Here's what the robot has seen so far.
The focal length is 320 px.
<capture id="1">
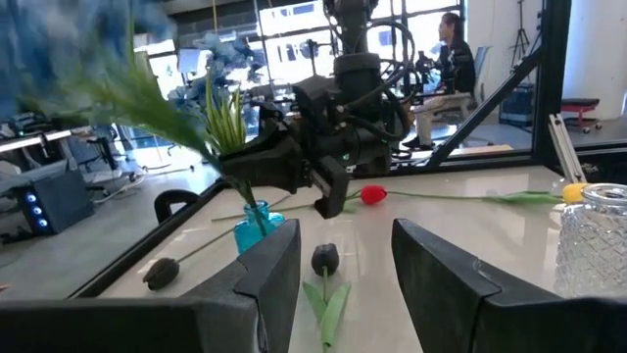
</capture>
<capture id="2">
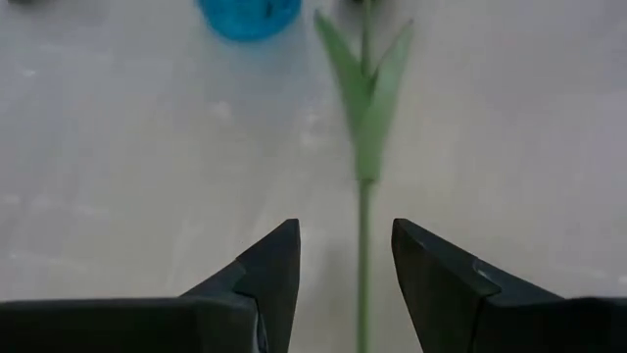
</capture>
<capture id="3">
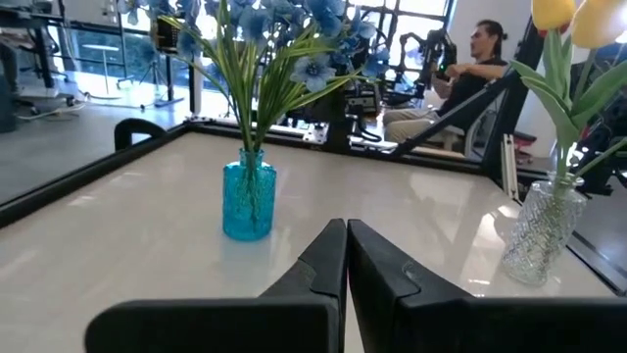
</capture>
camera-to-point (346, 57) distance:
27.9 centimetres
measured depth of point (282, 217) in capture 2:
16.4 centimetres
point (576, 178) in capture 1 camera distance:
56.2 centimetres
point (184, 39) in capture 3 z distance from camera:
33.5 centimetres
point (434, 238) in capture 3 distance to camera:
45.9 centimetres
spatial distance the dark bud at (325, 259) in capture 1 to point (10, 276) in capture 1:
293.4 centimetres
